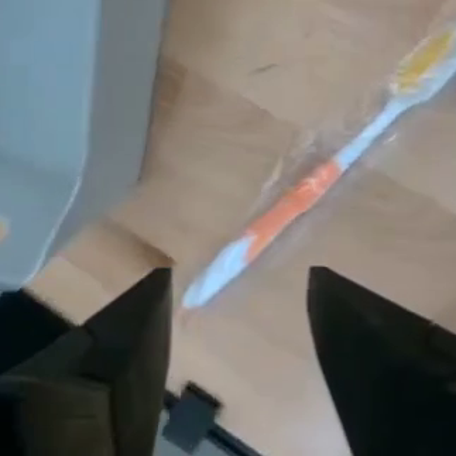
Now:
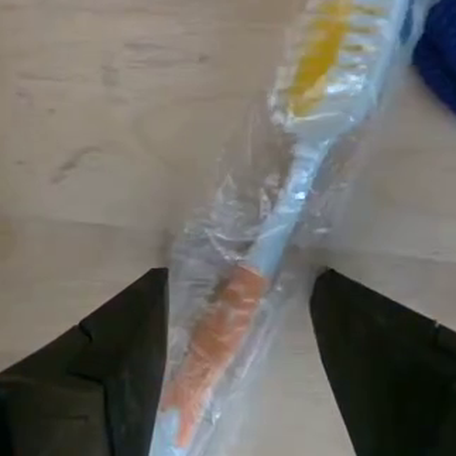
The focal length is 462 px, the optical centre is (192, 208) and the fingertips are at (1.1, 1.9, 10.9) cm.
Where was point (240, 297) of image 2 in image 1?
[322, 176]
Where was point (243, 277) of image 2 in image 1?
[327, 167]
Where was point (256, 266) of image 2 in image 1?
[337, 162]
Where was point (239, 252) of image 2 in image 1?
[330, 150]
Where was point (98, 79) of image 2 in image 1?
[302, 30]
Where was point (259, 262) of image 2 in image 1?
[340, 160]
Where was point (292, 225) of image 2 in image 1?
[364, 146]
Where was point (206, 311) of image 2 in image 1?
[299, 180]
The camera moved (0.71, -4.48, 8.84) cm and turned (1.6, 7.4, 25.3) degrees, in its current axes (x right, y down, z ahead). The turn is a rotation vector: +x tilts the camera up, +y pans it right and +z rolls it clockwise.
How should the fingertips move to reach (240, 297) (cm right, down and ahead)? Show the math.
Same point in image 1: (322, 176)
Lens distortion: small
Without the rotation = (322, 176) rotated by (-1.6, -7.4, -25.3) degrees = (239, 151)
Disparity in y = 151 - 297 = -146 px
Pixels from centre = 151 - 208 = -57 px
Depth = (focal length × move down - pixels from centre × move ahead) / disparity = (462 × (-4.48) - (-57) × 8.84) / (-146) = (-2069.76 - (-503.88)) / (-146) = -1565.88 / (-146) = 10.7 cm
Right of the camera = (x - centre x) × depth / focal length = (240 - 192) × 10.7 / 462 = 1.1 cm
Down from the camera = (y - centre y) × depth / focal length = (297 - 208) × 10.7 / 462 = 2.1 cm
Offset = (right, down, depth) - fingertips = (1.1, 2.1, 10.7) - (1.1, 1.9, 10.9) = (0.0, 0.2, -0.2) cm
Is that point where the fingertips would close? yes
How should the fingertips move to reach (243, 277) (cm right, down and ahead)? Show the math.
Same point in image 1: (327, 167)
Lens distortion: small
Without the rotation = (327, 167) rotated by (-1.6, -7.4, -25.3) degrees = (239, 141)
Disparity in y = 141 - 277 = -136 px
Pixels from centre = 141 - 208 = -67 px
Depth = (focal length × move down - pixels from centre × move ahead) / disparity = (462 × (-4.48) - (-67) × 8.84) / (-136) = (-2069.76 - (-592.28)) / (-136) = -1477.48 / (-136) = 10.9 cm
Right of the camera = (x - centre x) × depth / focal length = (243 - 192) × 10.9 / 462 = 1.2 cm
Down from the camera = (y - centre y) × depth / focal length = (277 - 208) × 10.9 / 462 = 1.6 cm
Offset = (right, down, depth) - fingertips = (1.2, 1.6, 10.9) - (1.1, 1.9, 10.9) = (0.1, -0.3, 0.0) cm
Is that point where the fingertips would close? yes
